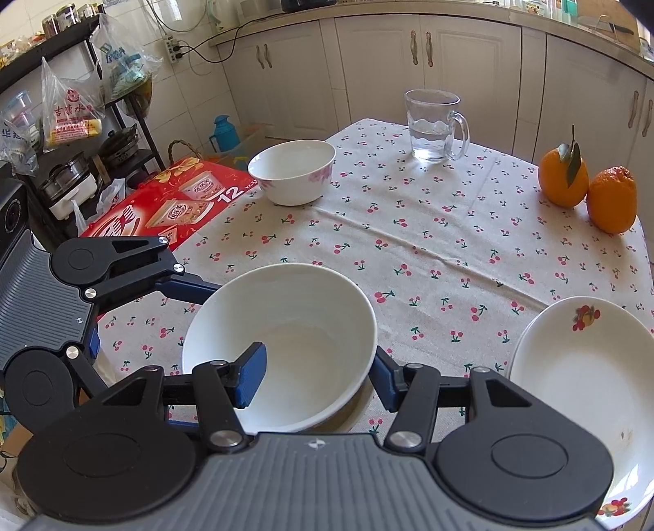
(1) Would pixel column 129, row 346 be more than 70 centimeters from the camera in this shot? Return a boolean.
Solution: false
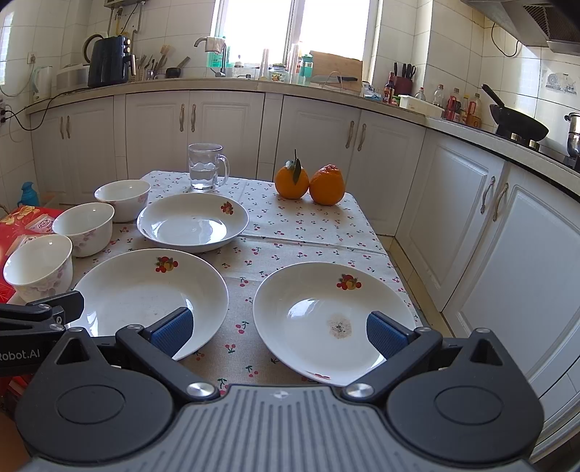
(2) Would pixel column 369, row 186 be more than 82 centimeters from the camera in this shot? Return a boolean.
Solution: true
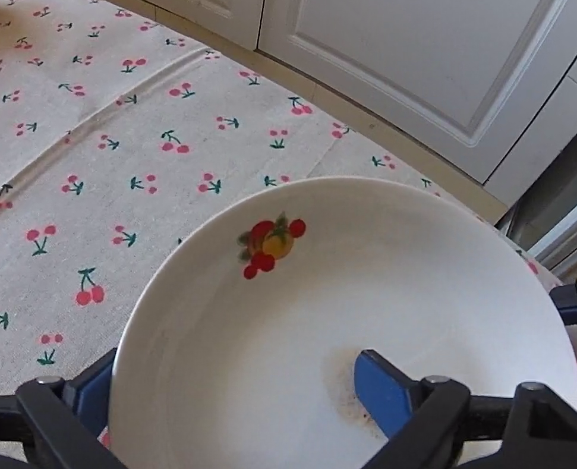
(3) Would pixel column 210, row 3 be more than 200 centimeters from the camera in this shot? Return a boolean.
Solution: false
